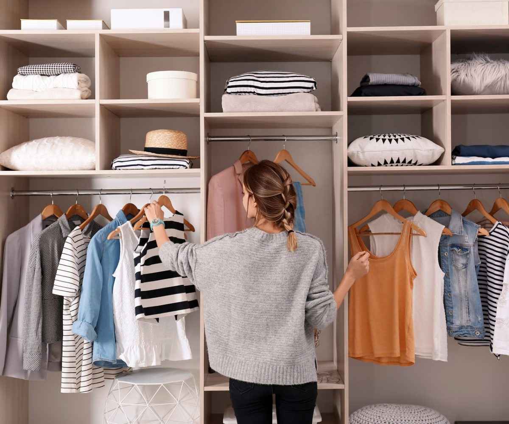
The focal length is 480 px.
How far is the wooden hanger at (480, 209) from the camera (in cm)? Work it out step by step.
Opposite edges: (472, 186), (496, 222)
Actual span ≈ 22.4 cm
Apparent span = √((496 − 472)² + (222 − 186)²) = 43 px
Depth = focal length × actual span ÷ apparent span = 480 × 22.4 ÷ 43 = 250.0 cm
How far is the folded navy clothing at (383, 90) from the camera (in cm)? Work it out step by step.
Opposite edges: (354, 90), (425, 90)
Actual span ≈ 34.7 cm
Apparent span = 425 − 354 = 71 px
Depth = focal length × actual span ÷ apparent span = 480 × 34.7 ÷ 71 = 234.6 cm
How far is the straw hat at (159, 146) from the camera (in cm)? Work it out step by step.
Opposite edges: (129, 150), (199, 156)
Actual span ≈ 34.5 cm
Apparent span = √((199 − 129)² + (156 − 150)²) = 70 px
Depth = focal length × actual span ÷ apparent span = 480 × 34.5 ÷ 70 = 236.6 cm
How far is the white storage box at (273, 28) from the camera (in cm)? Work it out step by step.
Opposite edges: (235, 28), (310, 28)
Actual span ≈ 36.1 cm
Apparent span = 310 − 235 = 75 px
Depth = focal length × actual span ÷ apparent span = 480 × 36.1 ÷ 75 = 231.0 cm
